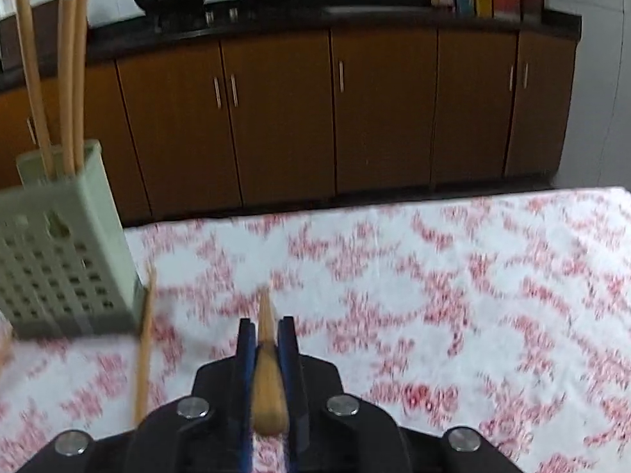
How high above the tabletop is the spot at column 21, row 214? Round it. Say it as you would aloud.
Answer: Twelve centimetres.
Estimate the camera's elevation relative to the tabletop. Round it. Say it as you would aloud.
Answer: Twenty-two centimetres.
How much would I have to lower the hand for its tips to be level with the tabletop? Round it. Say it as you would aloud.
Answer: Twelve centimetres.
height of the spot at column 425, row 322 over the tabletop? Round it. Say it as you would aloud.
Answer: Zero centimetres.
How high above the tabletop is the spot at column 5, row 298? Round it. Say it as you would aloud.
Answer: Five centimetres.
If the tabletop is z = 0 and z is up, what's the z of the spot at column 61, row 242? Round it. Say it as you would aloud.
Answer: Nine centimetres.
